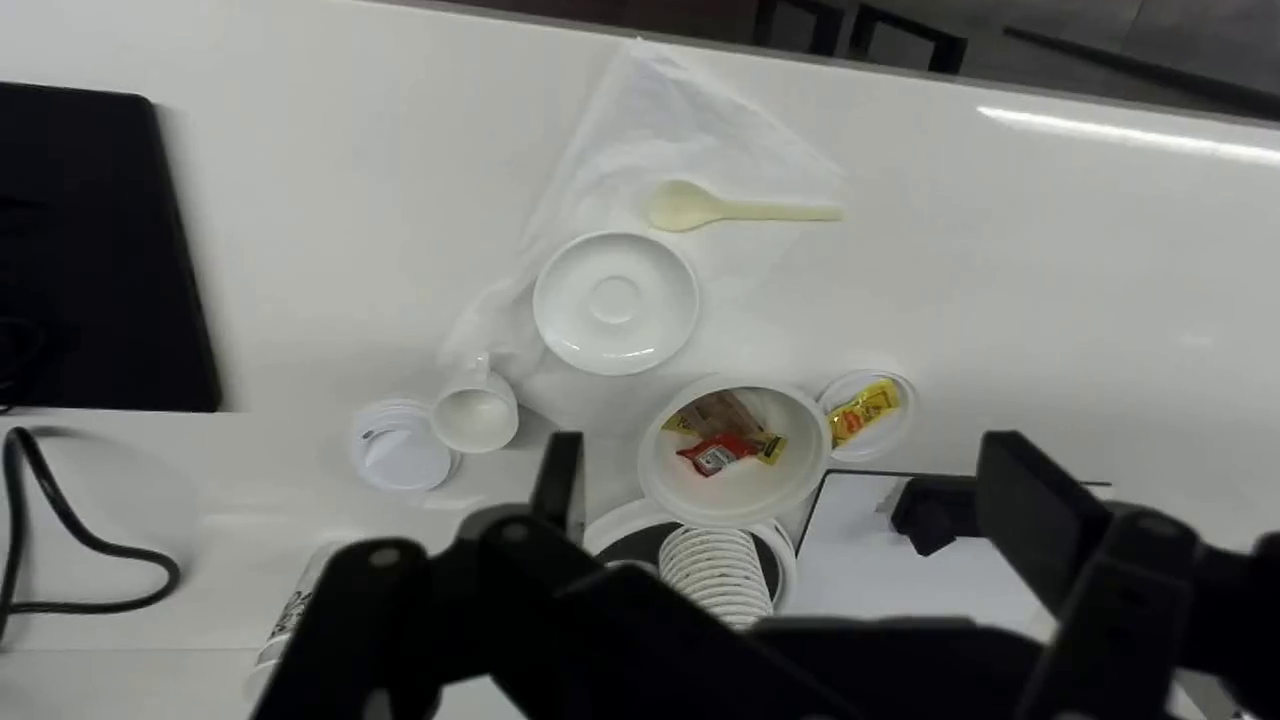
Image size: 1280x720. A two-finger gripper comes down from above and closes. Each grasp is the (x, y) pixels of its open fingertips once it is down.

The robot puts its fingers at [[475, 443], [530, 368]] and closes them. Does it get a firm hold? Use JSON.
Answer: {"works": true}

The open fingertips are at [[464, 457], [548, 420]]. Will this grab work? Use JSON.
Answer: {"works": false, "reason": "slips"}

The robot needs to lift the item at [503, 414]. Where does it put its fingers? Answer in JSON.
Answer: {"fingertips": [[423, 387], [533, 405]]}

